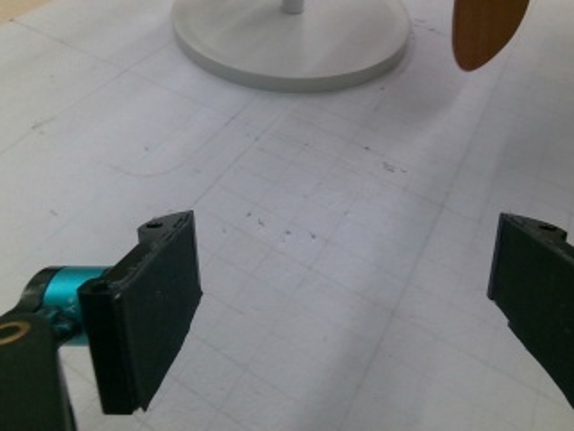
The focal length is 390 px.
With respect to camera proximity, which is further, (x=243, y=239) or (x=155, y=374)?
(x=243, y=239)

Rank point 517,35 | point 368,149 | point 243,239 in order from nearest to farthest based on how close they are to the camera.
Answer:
point 243,239 < point 368,149 < point 517,35

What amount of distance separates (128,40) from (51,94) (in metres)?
0.08

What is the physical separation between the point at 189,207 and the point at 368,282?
110mm

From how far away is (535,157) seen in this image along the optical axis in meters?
0.26

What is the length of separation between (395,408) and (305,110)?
199 mm

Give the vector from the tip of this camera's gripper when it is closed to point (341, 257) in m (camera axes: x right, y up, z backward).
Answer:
(0.014, -0.016, -0.097)

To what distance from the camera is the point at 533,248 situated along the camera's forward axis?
8.2 cm

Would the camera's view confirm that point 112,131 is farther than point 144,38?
No

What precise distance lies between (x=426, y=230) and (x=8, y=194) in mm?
242

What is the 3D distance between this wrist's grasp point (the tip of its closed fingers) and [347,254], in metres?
0.10

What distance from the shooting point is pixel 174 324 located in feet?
0.29

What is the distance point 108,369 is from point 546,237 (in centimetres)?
9.1

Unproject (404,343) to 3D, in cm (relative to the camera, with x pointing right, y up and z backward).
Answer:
(5.6, -6.1, -18.3)

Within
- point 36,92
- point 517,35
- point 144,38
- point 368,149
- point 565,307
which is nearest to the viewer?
point 565,307

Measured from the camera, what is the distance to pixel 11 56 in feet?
1.02

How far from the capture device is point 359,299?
19.6cm

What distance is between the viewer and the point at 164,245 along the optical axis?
0.09 metres

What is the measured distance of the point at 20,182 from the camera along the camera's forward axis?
0.24 m

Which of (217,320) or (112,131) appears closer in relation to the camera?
(217,320)

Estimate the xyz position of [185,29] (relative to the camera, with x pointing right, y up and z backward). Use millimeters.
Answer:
(-81, 150, -317)

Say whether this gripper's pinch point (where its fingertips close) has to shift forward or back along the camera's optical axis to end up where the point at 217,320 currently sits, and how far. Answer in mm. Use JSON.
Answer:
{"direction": "forward", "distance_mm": 76}

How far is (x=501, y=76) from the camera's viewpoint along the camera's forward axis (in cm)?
31.4

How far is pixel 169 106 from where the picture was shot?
280 mm

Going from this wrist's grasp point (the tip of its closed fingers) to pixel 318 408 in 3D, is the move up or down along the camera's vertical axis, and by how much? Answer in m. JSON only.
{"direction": "down", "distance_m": 0.076}

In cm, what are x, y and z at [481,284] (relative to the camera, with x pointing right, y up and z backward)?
(10.4, -3.7, -20.2)

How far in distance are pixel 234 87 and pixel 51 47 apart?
0.15 meters
